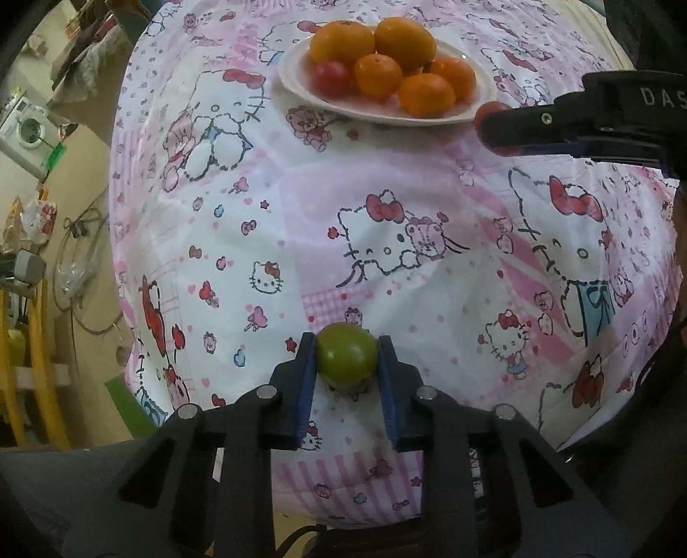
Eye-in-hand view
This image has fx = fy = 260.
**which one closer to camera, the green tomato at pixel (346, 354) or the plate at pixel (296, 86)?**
Closer: the green tomato

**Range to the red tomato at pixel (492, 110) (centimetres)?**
10.0 cm from the camera.

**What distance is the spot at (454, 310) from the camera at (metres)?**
Close to 0.131 m.

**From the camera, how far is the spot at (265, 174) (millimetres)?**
Approximately 157 mm.

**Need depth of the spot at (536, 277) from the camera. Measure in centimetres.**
13.2 cm.

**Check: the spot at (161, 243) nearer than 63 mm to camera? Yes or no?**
no

